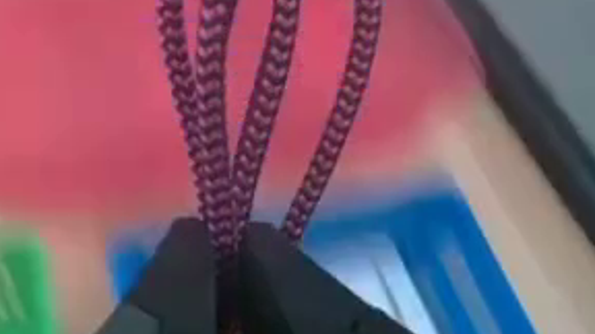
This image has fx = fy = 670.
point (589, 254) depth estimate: 37.4 centimetres
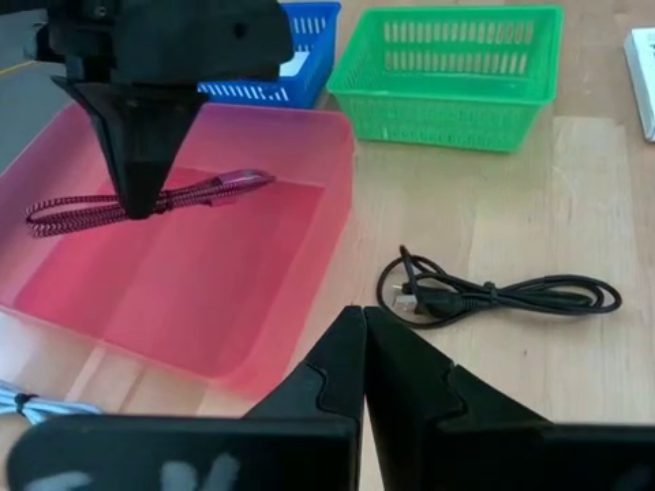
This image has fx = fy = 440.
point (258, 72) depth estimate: 18.6 centimetres
